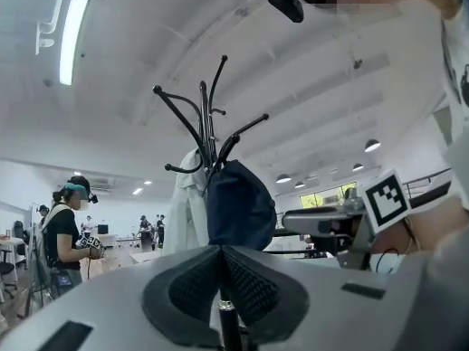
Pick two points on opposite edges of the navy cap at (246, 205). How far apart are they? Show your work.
Actual size ≈ 13.3 cm
Opposite edges: (207, 205), (274, 205)
Apparent size = 274 - 207 = 67 px
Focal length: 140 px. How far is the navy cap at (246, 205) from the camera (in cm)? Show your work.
Depth = focal length * actual size / apparent size = 140 * 13.3 / 67 = 27.8 cm
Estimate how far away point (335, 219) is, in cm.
15.8
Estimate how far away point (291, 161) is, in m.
5.474
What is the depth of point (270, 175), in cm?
604.6
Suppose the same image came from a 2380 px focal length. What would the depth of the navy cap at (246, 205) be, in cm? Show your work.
Depth = focal length * actual size / apparent size = 2380 * 13.3 / 67 = 472.4 cm
